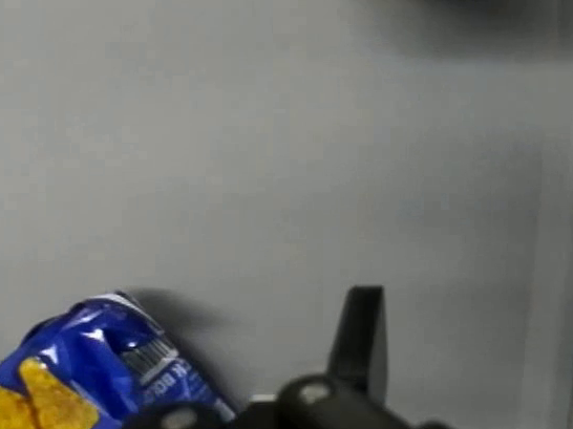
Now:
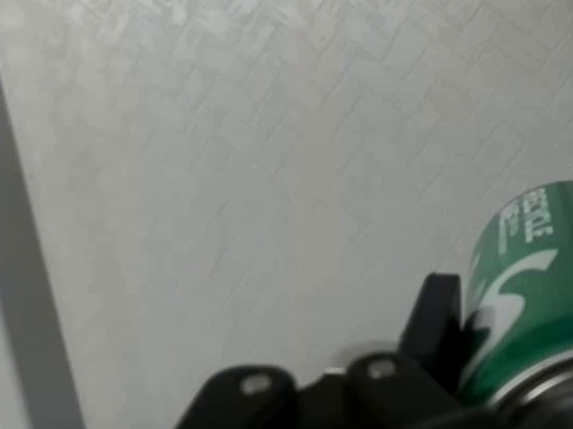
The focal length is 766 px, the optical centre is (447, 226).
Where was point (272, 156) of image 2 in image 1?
[107, 65]
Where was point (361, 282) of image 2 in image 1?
[169, 174]
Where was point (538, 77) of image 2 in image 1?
[320, 50]
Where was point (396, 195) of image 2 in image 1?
[203, 115]
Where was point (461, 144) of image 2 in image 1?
[256, 87]
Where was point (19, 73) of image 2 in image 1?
out of view
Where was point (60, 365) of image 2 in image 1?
out of view
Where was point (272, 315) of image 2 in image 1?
[96, 186]
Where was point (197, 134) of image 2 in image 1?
[45, 35]
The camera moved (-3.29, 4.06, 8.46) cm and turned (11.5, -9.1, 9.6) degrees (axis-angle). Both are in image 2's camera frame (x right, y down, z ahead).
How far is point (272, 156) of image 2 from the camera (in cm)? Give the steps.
In image 1: (107, 65)
Lens distortion: small
Corrected for the turn = (107, 65) rotated by (-11.5, 9.1, -9.6) degrees = (240, 270)
Disparity in y = 270 − 156 = 114 px
Pixels from centre = 270 − 226 = 44 px
Depth = (focal length × move down − pixels from centre × move ahead) / disparity = (766 × 4.06 − 44 × 8.46) / 114 = (3109.96 − 372.24) / 114 = 2737.72 / 114 = 24.0 cm
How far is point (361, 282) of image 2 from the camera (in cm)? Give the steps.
In image 1: (169, 174)
Lens distortion: small
Corrected for the turn = (169, 174) rotated by (-11.5, 9.1, -9.6) degrees = (306, 363)
Disparity in y = 363 − 282 = 81 px
Pixels from centre = 363 − 226 = 137 px
Depth = (focal length × move down − pixels from centre × move ahead) / disparity = (766 × 4.06 − 137 × 8.46) / 81 = (3109.96 − 1159.02) / 81 = 1950.94 / 81 = 24.1 cm
